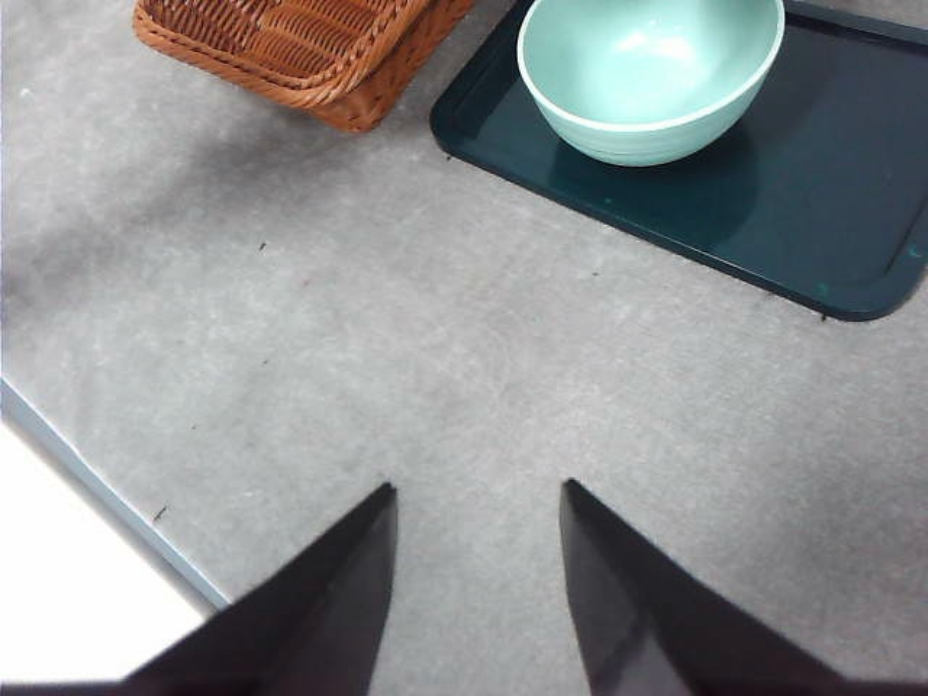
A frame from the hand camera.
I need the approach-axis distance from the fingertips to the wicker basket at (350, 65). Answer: 0.269 m
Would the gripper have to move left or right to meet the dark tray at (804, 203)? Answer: right
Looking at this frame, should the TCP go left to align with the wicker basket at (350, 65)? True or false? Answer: true
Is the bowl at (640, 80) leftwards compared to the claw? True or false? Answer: false
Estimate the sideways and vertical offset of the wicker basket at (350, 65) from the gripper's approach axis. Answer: left by 0.066 m, up by 0.085 m
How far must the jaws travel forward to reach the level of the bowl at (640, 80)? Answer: 0.283 m
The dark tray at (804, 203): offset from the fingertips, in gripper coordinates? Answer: right by 0.154 m, up by 0.023 m, forward by 0.208 m
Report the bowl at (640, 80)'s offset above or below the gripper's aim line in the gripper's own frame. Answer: up by 0.078 m
